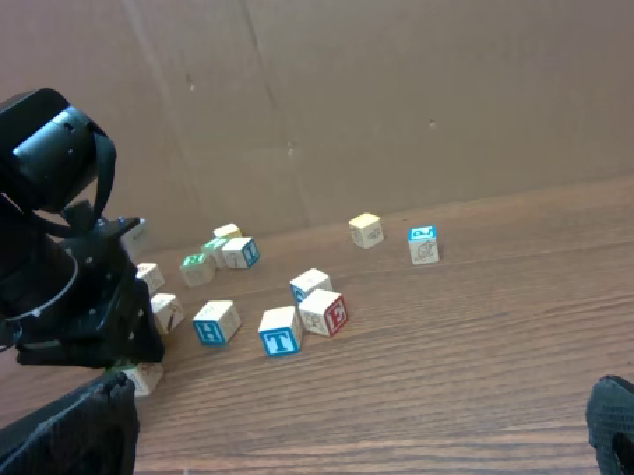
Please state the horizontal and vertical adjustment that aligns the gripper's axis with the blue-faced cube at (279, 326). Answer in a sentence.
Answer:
In the tool frame, pointing the fingers straight at the blue-faced cube at (279, 326) calls for a shift of 8.3 centimeters left and 16.5 centimeters down.
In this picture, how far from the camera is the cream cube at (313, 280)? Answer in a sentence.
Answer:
The depth of the cream cube at (313, 280) is 45.3 centimeters.
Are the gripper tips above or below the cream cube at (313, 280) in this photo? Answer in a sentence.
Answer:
In the photo, the gripper tips are below the cream cube at (313, 280).
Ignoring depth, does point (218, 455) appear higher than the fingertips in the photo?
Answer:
No.
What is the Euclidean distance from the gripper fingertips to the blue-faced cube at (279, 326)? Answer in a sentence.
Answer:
Distance from the claw tips to the blue-faced cube at (279, 326) is estimated at 31.4 centimeters.
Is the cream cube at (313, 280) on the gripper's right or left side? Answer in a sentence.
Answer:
To reach the cream cube at (313, 280), the hand has to go left.
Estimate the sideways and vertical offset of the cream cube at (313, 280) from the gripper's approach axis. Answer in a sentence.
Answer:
Aligning the claw with the cream cube at (313, 280) in the gripper's frame takes 6.2 centimeters left and 15.8 centimeters down.
